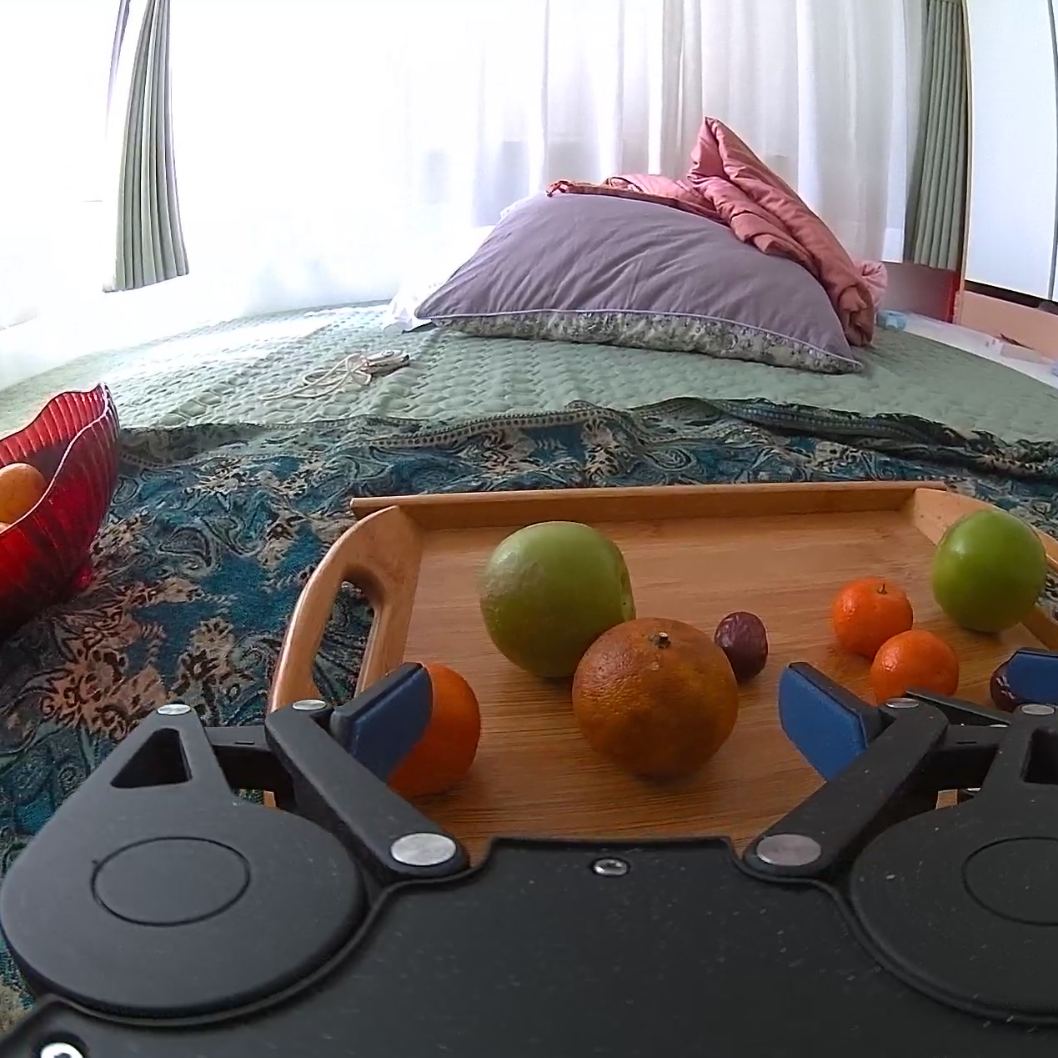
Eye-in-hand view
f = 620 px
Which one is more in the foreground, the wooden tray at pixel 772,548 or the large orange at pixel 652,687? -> The large orange
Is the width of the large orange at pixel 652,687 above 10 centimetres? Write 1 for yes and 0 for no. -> 0
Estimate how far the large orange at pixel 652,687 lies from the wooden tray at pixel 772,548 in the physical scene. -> 0.184 metres
